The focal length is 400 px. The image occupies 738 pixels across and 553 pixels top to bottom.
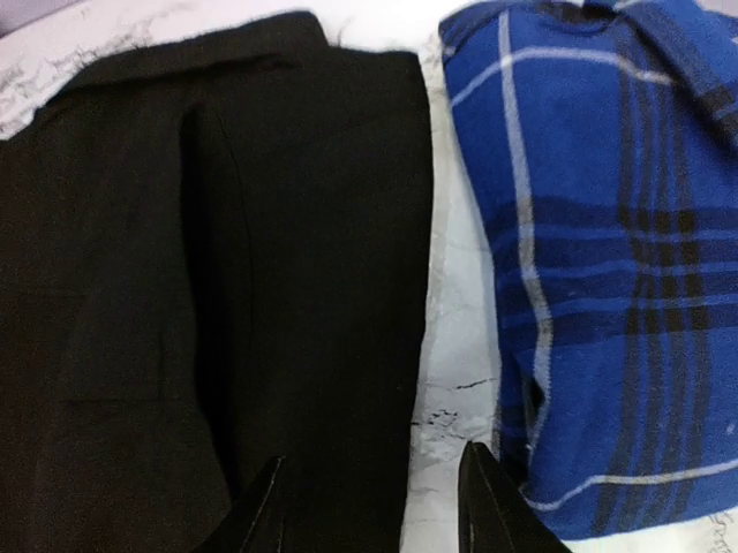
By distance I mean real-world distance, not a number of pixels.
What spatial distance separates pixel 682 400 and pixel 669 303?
0.093 ft

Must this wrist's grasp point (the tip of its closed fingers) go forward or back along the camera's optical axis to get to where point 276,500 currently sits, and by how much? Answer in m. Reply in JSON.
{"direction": "back", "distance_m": 0.020}

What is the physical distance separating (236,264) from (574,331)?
10.7 cm

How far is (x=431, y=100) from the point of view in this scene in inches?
5.69

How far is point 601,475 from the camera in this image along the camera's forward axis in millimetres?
84

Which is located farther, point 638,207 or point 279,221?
point 279,221

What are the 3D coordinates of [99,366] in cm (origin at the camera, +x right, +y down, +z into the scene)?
(-10.5, 3.8, 13.4)

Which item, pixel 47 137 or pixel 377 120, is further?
pixel 47 137

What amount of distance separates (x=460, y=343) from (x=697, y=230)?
0.284ft

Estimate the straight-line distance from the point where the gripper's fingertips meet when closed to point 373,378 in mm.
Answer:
36

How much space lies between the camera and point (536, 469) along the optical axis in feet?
0.275

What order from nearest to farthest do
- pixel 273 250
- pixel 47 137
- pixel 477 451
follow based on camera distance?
pixel 477 451 < pixel 273 250 < pixel 47 137

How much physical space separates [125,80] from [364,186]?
5.30 inches

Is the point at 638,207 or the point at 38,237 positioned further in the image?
the point at 38,237

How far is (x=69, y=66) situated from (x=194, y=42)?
4.69 inches

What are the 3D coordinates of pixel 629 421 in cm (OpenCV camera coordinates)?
(7.2, 3.9, 8.4)

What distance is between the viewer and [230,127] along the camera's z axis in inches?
5.56

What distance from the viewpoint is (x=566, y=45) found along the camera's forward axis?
9.4 centimetres

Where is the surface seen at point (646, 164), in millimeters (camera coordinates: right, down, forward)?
(83, -32, 91)

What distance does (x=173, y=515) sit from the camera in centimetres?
12.3

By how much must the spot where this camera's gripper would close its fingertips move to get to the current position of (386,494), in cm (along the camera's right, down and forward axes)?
(0.8, 2.0, 2.2)

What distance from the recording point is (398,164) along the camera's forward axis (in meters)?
0.134

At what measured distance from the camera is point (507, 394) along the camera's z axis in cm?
10.5

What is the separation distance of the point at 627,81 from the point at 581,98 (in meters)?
0.020

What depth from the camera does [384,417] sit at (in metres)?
0.122

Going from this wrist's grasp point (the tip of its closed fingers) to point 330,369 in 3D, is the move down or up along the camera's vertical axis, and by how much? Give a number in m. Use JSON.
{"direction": "up", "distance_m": 0.021}

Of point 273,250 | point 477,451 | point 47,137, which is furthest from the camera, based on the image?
point 47,137
